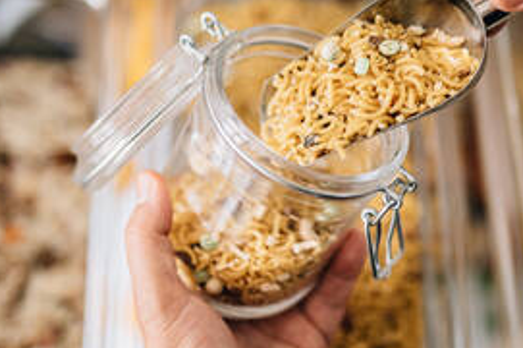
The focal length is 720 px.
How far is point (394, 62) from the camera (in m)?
0.313
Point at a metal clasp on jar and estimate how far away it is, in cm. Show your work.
Pixel: (392, 225)
Endpoints: (377, 279), (402, 169)
Apparent size = √((402 − 377)² + (279 − 169)²) = 113 px
Real size ≈ 5.1 cm
Depth = focal length × real size / apparent size = 720 × 5.1 / 113 = 32.5 cm
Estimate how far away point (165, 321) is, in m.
0.327
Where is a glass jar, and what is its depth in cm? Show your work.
Pixel: (242, 176)
Endpoints: (137, 84), (381, 277)
Apparent size = √((381 − 137)² + (277 − 84)²) = 311 px
Real size ≈ 14.5 cm
Depth = focal length × real size / apparent size = 720 × 14.5 / 311 = 33.6 cm
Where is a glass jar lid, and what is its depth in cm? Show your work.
Pixel: (139, 115)
Endpoints: (76, 180), (199, 51)
Apparent size = √((199 − 76)² + (180 − 51)²) = 178 px
Real size ≈ 8.1 cm
Depth = focal length × real size / apparent size = 720 × 8.1 / 178 = 32.8 cm
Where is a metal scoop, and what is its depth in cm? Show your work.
Pixel: (429, 16)
Endpoints: (265, 82), (510, 14)
Apparent size = √((510 − 265)² + (82 − 14)²) = 254 px
Real size ≈ 11.4 cm
Depth = focal length × real size / apparent size = 720 × 11.4 / 254 = 32.3 cm
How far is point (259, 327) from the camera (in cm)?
39.4
